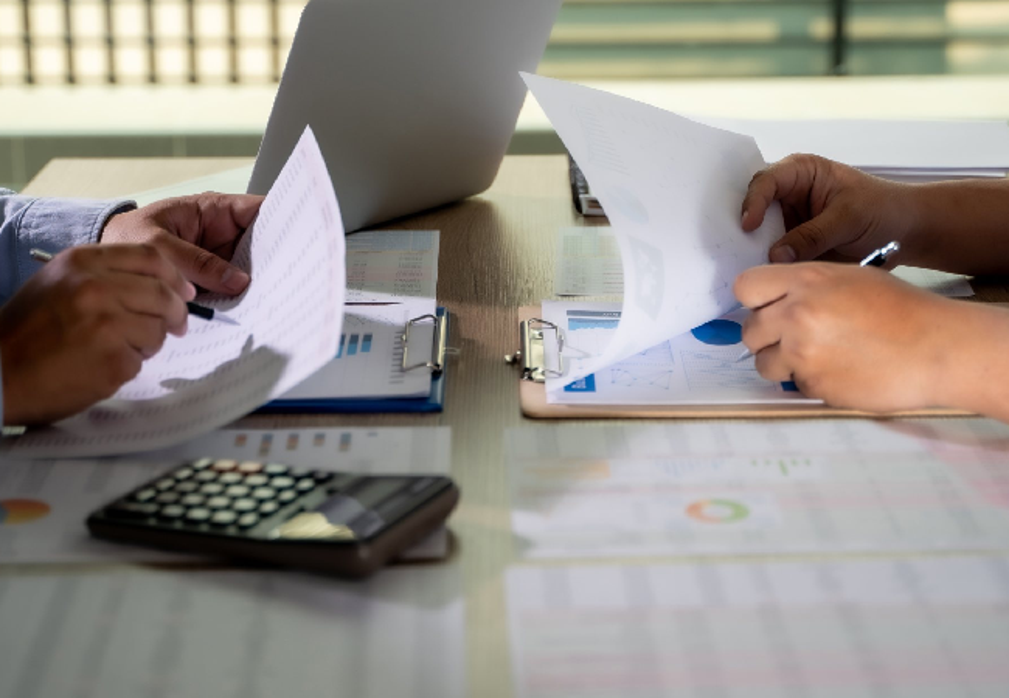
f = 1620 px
Looking at the black pen at 190,304 and the black calculator, what sits nearer the lens is the black calculator.
Between the blue clipboard at 370,405 and the shirt cuff at 61,227, the lens is nearest to the blue clipboard.
The overall length of the black calculator works out to 15.5 centimeters.
From where the picture was taken, the clipboard at 547,408 is about 82.2 centimeters away.
